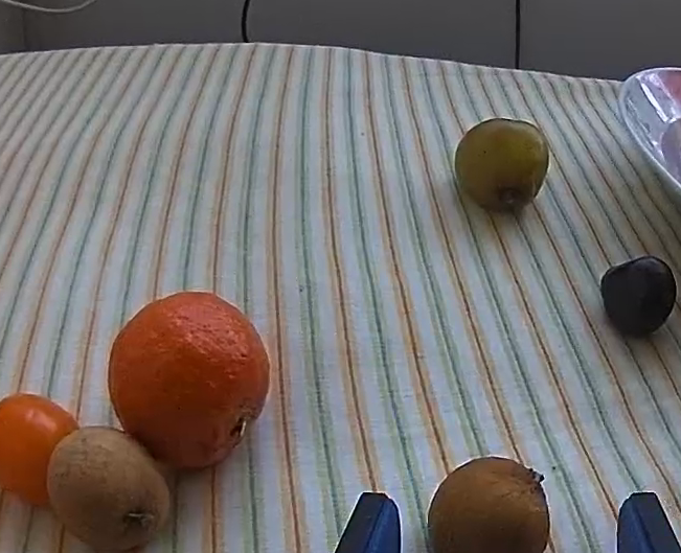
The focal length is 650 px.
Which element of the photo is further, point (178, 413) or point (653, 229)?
point (653, 229)

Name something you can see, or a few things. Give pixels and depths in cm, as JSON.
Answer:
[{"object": "striped cloth", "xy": [314, 153], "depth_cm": 23.8}]

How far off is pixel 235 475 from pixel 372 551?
0.051 meters

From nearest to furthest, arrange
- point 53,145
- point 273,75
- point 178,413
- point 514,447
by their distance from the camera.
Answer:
point 178,413
point 514,447
point 53,145
point 273,75

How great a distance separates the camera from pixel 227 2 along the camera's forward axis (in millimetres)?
477

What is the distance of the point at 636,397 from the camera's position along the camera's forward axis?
16.5 centimetres

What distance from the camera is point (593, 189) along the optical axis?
241mm

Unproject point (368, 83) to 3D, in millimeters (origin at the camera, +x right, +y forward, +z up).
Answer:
(10, 286, 88)

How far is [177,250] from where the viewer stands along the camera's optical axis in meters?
0.200

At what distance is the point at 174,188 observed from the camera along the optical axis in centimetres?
22.3

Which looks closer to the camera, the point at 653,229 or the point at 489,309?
the point at 489,309

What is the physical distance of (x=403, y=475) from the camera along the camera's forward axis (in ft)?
0.473

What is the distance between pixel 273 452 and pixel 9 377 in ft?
0.258

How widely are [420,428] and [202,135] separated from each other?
0.150m

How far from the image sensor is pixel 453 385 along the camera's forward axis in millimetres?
166

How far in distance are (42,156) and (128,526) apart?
16.8 centimetres

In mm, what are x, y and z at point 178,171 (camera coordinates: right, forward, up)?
(-60, 229, 38)

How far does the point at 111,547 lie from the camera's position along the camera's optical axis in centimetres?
12.1
